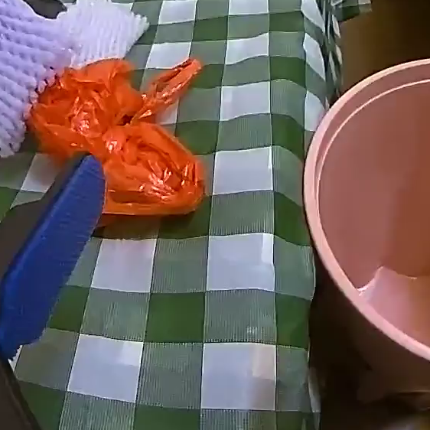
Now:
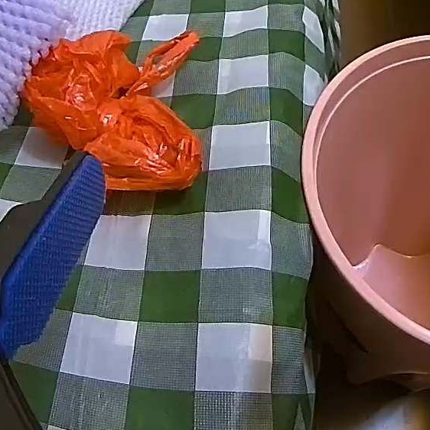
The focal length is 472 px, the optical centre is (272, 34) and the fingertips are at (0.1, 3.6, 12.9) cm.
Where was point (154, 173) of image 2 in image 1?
[158, 198]
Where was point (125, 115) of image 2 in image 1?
[130, 142]
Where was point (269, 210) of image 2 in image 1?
[272, 233]
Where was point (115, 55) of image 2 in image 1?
[119, 83]
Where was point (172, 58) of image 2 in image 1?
[175, 86]
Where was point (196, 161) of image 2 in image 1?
[199, 186]
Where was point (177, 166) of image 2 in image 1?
[180, 191]
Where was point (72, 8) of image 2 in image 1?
[76, 37]
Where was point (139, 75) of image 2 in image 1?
[143, 102]
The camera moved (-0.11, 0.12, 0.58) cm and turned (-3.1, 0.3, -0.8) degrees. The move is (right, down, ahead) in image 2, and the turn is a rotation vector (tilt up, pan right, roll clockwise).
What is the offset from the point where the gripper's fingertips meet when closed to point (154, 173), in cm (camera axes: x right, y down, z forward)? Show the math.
In image 1: (158, 198)
Lens distortion: too large to triangulate
Estimated depth ≈ 20.8 cm
Right of the camera ≈ -5.5 cm
Down from the camera ≈ 6.5 cm
Offset = (right, down, depth) - fingertips = (-5.5, 6.5, 20.8) - (0.1, 3.6, 12.9) = (-5.6, 2.9, 7.9) cm
Between the fingers? no
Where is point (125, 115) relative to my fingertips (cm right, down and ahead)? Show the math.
In image 1: (130, 142)
Lens distortion: too large to triangulate
Estimated depth ≈ 24.1 cm
Right of the camera ≈ -7.9 cm
Down from the camera ≈ 4.4 cm
Offset = (right, down, depth) - fingertips = (-7.9, 4.4, 24.1) - (0.1, 3.6, 12.9) = (-8.0, 0.8, 11.2) cm
Between the fingers? no
